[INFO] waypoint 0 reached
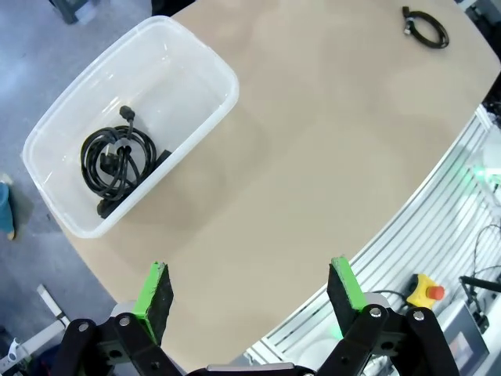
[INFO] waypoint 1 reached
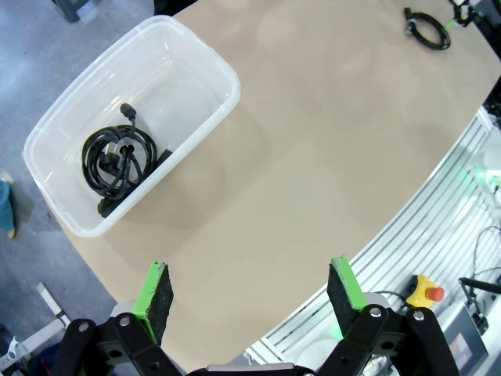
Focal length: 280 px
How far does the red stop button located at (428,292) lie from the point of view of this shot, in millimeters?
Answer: Roughly 590 mm.
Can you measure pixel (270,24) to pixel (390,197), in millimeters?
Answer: Roughly 421 mm.
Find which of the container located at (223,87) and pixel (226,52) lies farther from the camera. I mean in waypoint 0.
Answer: Pixel (226,52).
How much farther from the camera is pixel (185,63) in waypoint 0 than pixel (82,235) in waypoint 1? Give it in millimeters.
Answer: 117 mm.
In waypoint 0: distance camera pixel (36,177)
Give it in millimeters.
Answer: Roughly 349 mm.
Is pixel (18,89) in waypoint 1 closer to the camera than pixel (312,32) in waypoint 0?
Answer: No.
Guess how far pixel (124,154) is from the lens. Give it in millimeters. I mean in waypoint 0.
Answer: Roughly 414 mm.
